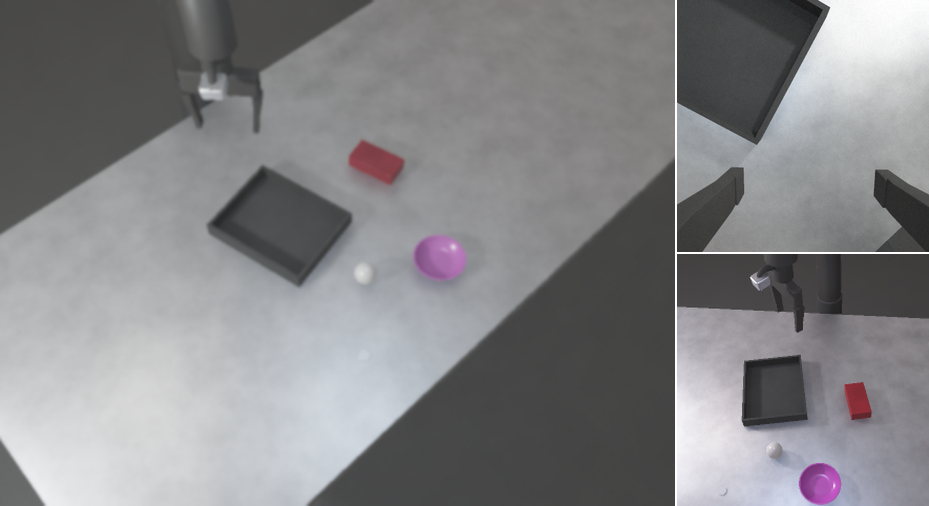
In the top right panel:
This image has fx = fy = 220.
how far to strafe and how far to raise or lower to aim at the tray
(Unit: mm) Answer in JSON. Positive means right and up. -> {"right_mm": -100, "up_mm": 111}
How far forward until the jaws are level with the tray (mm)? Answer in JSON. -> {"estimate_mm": 120}
